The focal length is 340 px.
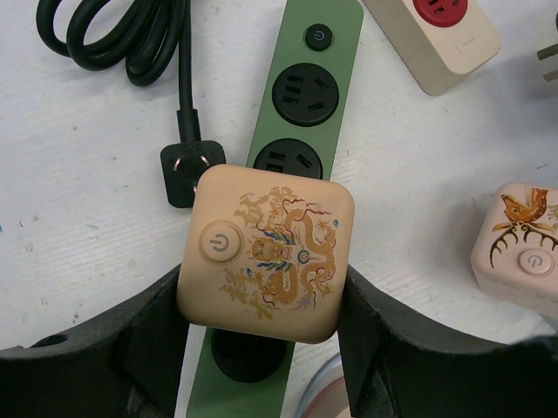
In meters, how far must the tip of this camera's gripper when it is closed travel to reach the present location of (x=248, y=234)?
0.04

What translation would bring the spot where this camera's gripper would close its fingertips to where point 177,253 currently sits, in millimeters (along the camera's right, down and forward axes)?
(-54, 0, 48)

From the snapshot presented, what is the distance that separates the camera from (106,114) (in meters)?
0.20

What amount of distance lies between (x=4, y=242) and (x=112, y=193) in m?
0.06

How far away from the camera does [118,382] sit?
0.08 metres

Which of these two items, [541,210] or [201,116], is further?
[201,116]

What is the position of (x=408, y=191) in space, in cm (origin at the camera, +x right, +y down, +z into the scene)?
(8.1, -1.4, 22.3)

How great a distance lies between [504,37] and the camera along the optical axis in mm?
248

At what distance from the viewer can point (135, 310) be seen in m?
0.09

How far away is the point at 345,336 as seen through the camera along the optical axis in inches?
4.92

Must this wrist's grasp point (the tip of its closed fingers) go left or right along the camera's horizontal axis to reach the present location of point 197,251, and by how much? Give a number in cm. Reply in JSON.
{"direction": "left", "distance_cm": 2.1}

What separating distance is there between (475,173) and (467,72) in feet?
0.22

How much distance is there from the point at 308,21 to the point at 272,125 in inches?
2.57

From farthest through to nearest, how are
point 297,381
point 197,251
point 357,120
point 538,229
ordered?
point 357,120 > point 297,381 > point 538,229 > point 197,251

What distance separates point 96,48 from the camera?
0.18m

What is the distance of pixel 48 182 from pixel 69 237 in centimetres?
3.3

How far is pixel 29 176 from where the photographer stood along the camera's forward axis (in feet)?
0.62

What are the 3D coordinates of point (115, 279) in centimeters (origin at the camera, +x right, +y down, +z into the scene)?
(-9.5, 3.8, 18.9)

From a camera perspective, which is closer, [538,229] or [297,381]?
[538,229]

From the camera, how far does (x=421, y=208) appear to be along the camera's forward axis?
223mm

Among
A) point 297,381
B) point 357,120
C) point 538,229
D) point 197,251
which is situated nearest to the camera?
point 197,251

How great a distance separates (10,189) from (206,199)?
14.3cm

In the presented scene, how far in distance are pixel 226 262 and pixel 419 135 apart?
0.571 ft

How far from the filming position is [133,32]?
0.18 metres

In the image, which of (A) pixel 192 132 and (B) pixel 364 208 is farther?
(B) pixel 364 208

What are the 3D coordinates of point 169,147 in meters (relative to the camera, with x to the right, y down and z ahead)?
(-0.059, -0.033, 0.172)

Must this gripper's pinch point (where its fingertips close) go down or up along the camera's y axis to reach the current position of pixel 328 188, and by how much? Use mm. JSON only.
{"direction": "up", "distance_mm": 33}
